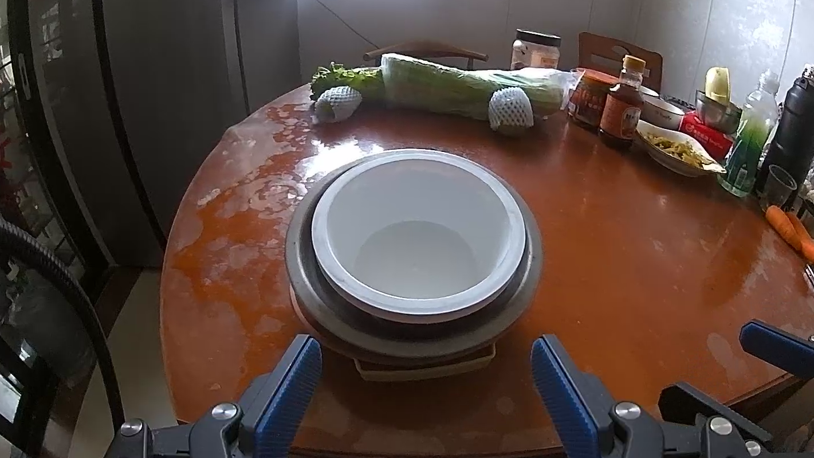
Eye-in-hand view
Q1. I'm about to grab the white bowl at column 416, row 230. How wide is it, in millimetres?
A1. around 108 mm

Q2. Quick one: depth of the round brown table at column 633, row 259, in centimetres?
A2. around 29.1 cm

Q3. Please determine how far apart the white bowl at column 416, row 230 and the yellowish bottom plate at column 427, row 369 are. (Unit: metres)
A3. around 0.088 m

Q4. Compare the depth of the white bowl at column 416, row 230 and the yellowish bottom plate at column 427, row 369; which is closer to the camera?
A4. the yellowish bottom plate

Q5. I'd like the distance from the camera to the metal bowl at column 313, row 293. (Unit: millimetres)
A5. around 166 mm

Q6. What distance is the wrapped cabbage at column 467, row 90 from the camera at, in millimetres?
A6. around 470 mm

